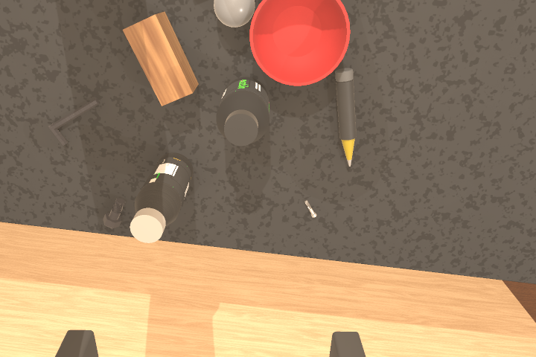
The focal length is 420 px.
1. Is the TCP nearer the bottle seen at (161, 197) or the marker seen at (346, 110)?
the bottle
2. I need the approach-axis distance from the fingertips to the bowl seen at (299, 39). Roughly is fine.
346 mm
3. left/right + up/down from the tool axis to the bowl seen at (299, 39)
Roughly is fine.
right 67 mm, up 56 mm
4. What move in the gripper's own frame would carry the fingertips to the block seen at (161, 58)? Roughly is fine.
left 70 mm, up 43 mm, forward 313 mm
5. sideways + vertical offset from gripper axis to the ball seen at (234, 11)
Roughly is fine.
right 1 mm, up 86 mm
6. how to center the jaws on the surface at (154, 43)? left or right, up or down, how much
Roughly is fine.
left 76 mm, up 57 mm
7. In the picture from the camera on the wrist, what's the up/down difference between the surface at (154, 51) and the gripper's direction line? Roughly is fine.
up 49 mm
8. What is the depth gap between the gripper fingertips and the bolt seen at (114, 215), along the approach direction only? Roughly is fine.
338 mm
